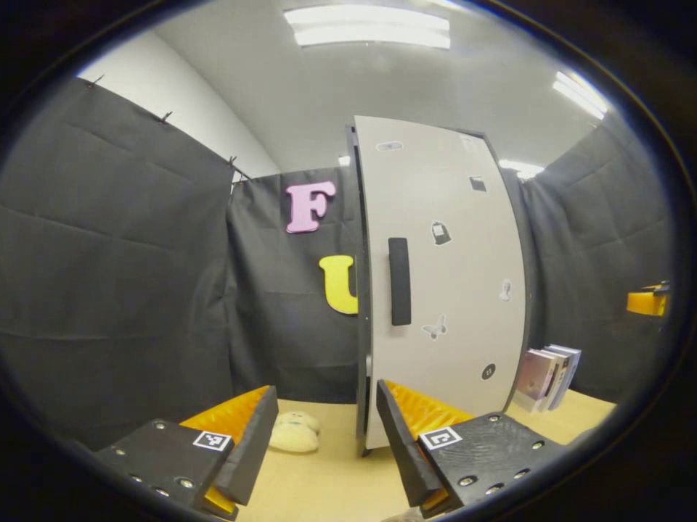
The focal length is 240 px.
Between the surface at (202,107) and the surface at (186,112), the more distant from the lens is the surface at (202,107).
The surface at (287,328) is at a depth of 39.1 in.
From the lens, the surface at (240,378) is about 36.2 in away.
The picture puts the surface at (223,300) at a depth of 39.5 in.
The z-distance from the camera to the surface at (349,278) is 42.9 in.
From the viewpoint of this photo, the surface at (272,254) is 44.6 in away.
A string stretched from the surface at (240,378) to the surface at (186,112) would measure 87.5 in.
